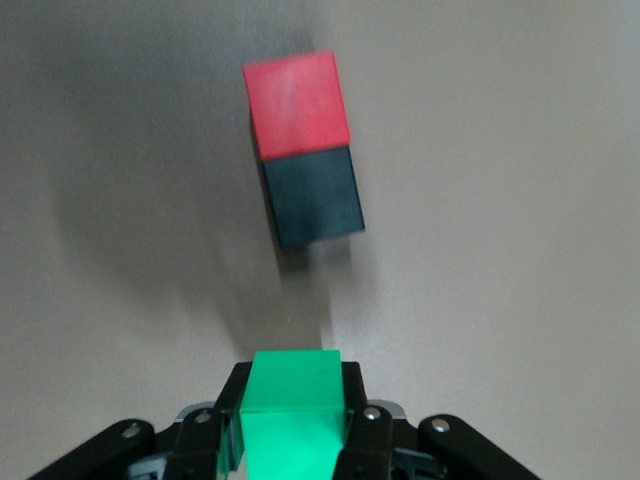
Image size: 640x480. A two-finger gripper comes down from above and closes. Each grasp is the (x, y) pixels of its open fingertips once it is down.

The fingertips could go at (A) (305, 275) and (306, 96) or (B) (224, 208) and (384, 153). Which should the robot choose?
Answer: B

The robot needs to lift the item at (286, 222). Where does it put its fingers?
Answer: [[237, 173], [363, 149]]

